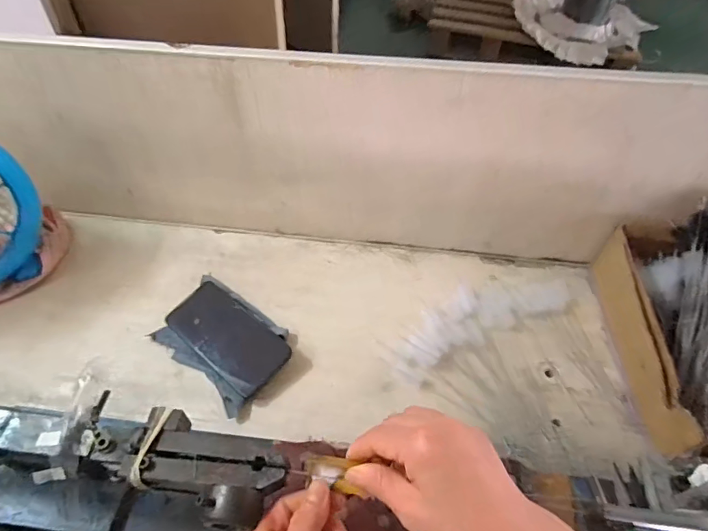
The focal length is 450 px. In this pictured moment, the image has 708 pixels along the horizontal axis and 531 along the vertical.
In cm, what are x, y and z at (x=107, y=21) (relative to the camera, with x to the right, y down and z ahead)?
(-77.8, -77.1, 143.3)

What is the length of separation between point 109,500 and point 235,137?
0.413 meters

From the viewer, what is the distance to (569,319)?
611 millimetres

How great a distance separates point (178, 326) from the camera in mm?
570

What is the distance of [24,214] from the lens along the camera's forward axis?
576 millimetres

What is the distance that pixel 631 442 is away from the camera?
0.490 m

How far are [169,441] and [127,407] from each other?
8.15 inches

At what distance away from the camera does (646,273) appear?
0.590 metres

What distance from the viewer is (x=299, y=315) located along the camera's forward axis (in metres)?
0.597

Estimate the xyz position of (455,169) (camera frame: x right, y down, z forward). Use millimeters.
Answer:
(129, -122, 576)

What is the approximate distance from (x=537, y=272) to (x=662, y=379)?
0.220 meters

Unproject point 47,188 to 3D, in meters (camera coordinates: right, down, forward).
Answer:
(-0.459, -0.115, 0.679)

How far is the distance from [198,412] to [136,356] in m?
0.115

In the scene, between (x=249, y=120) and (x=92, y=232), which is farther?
(x=92, y=232)

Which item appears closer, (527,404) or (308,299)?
(527,404)

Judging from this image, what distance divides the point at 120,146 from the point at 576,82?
1.869ft

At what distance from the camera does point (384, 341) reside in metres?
0.562

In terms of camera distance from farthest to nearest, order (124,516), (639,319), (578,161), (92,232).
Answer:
(92,232), (578,161), (639,319), (124,516)

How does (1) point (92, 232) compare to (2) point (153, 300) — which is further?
(1) point (92, 232)

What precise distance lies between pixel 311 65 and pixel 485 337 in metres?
0.383

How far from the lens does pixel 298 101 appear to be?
20.66 inches

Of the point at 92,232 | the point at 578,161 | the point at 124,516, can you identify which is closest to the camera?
the point at 124,516

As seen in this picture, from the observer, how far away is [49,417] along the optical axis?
0.344m
